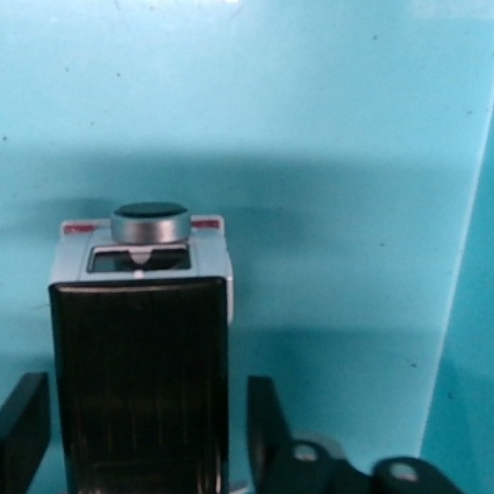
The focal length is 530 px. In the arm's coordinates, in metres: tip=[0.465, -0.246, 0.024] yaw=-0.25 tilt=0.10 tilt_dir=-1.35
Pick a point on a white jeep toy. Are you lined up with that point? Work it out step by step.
White jeep toy: pixel (142, 395)
Going straight down, the gripper lands at: (151, 403)
Offset right in the image ≈ -0.002 m
Offset up in the image ≈ 0.019 m
Image right, in the arm's axes = (cos(yaw), sin(yaw)) = (cos(-0.25), sin(-0.25)) = (0.969, -0.247)
Image up, in the arm's axes = (-sin(yaw), cos(yaw)) = (0.247, 0.969)
Move = offset right · image right + offset up · image up = -0.002 · (0.969, -0.247) + 0.019 · (0.247, 0.969) = (0.003, 0.019) m
Target = tip + move = (0.465, -0.246) + (0.003, 0.019) = (0.468, -0.227) m
Distance to move = √(0.003² + 0.019²) = 0.019 m
Lined up (within 0.02 m)? 0.019 < 0.02, so yes
